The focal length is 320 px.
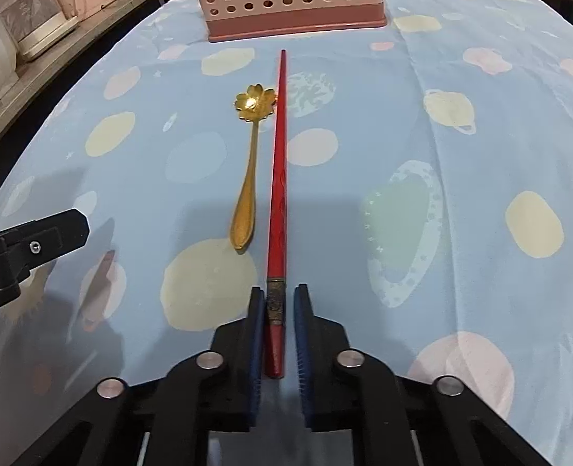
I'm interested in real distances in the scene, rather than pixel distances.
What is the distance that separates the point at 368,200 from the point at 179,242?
94 millimetres

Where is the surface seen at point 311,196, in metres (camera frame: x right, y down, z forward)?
(0.012, -0.017, 0.154)

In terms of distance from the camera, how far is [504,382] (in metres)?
0.091

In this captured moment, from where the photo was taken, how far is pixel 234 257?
0.475ft

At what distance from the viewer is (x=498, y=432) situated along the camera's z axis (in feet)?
0.161

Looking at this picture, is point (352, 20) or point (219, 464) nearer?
point (219, 464)

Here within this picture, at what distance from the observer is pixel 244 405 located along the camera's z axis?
67mm

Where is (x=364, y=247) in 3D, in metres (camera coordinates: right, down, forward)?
(0.033, 0.006, 0.135)

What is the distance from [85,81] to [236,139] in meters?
0.293

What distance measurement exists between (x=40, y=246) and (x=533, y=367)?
20.5 centimetres

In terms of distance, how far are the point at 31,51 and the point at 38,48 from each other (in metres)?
0.018

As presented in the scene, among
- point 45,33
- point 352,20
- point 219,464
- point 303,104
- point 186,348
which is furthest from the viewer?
point 45,33

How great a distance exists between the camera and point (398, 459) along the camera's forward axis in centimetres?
4.7

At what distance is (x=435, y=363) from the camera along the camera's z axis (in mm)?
103

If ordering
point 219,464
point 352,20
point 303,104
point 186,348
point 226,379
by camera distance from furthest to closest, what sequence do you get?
point 352,20
point 303,104
point 186,348
point 219,464
point 226,379

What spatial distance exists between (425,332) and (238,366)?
0.236 feet

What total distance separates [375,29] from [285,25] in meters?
0.086

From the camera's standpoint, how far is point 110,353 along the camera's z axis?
0.424ft

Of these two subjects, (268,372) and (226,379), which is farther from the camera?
(268,372)

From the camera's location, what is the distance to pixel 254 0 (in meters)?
0.245

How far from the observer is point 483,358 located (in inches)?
3.88

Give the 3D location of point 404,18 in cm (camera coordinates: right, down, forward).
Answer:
(11.8, -21.0, 25.2)

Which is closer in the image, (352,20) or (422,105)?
(422,105)
